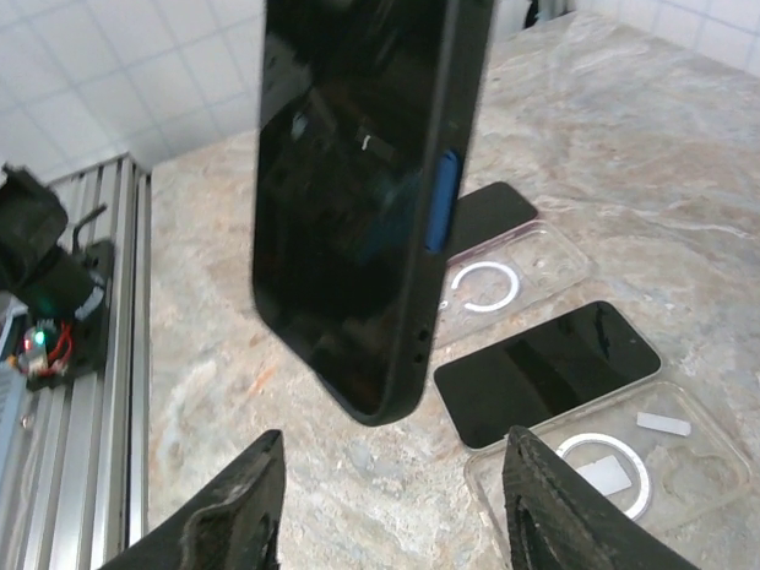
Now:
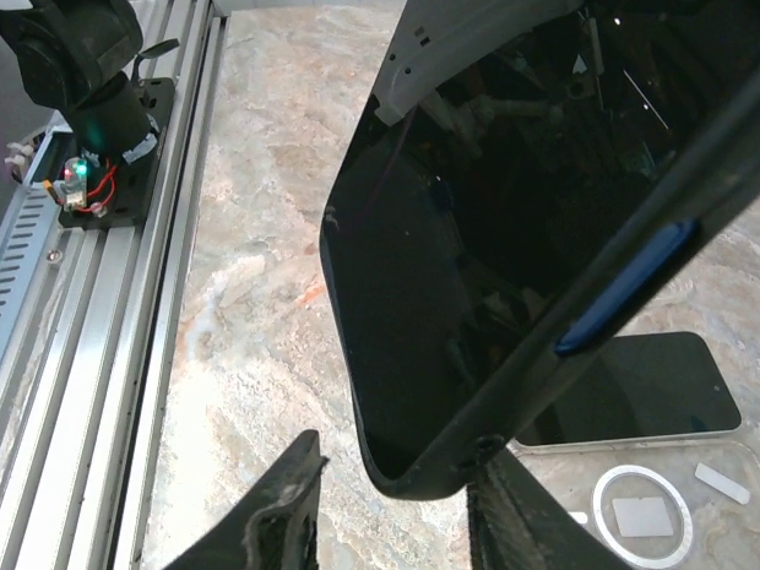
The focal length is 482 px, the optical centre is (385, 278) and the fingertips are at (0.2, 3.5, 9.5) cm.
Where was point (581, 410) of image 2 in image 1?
[520, 401]
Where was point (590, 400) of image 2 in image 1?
[525, 389]
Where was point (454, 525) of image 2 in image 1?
[432, 544]
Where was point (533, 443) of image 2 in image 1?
[481, 446]
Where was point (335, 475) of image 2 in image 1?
[314, 534]
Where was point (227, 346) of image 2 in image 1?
[195, 449]
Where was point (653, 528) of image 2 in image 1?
[614, 485]
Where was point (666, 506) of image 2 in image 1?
[619, 461]
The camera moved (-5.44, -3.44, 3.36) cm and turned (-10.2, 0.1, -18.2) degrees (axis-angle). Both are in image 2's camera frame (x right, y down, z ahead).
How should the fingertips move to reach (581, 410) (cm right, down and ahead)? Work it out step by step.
Same point in image 1: (520, 401)
Lens distortion: small
Without the rotation = (520, 401) rotated by (10.2, -0.1, 18.2) degrees = (484, 348)
Parallax in x = 484 - 581 = -97 px
Pixels from centre = 484 - 385 = 99 px
Depth = (focal length * move right - pixels from centre * move ahead) / parallax = (482 * (-5.44) - 99 * 3.36) / (-97) = (-2622.08 - 332.64) / (-97) = -2954.72 / (-97) = 30.5 cm
Right of the camera = (x - centre x) * depth / focal length = (581 - 385) * 30.5 / 482 = 12.4 cm
Down from the camera = (y - centre y) * depth / focal length = (410 - 278) * 30.5 / 482 = 8.4 cm
From the fingertips = (right, down, depth) - fingertips = (12.4, 8.4, 30.5) - (0.2, 3.5, 9.5) = (12.2, 4.9, 21.0) cm
Is that point where the fingertips would close? no
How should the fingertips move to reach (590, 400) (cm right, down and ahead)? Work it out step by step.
Same point in image 1: (525, 389)
Lens distortion: small
Without the rotation = (525, 389) rotated by (10.2, -0.1, 18.2) degrees = (493, 339)
Parallax in x = 493 - 590 = -97 px
Pixels from centre = 493 - 385 = 108 px
Depth = (focal length * move right - pixels from centre * move ahead) / parallax = (482 * (-5.44) - 108 * 3.36) / (-97) = (-2622.08 - 362.88) / (-97) = -2984.96 / (-97) = 30.8 cm
Right of the camera = (x - centre x) * depth / focal length = (590 - 385) * 30.8 / 482 = 13.1 cm
Down from the camera = (y - centre y) * depth / focal length = (400 - 278) * 30.8 / 482 = 7.8 cm
From the fingertips = (right, down, depth) - fingertips = (13.1, 7.8, 30.8) - (0.2, 3.5, 9.5) = (12.9, 4.3, 21.3) cm
Is that point where the fingertips would close? no
